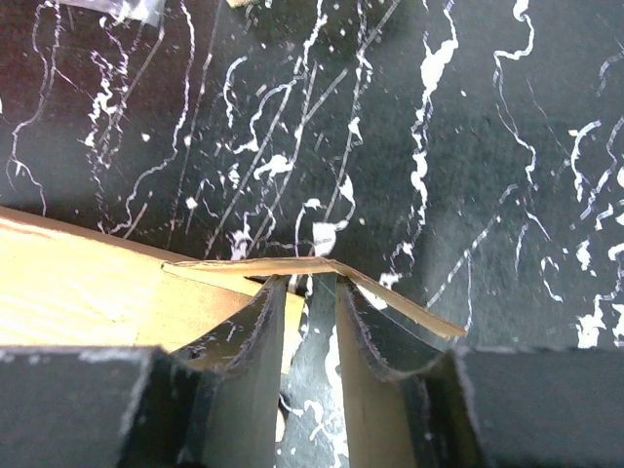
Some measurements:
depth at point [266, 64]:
21 cm
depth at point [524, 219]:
20 cm
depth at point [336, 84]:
21 cm
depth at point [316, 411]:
21 cm
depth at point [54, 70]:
23 cm
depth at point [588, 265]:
19 cm
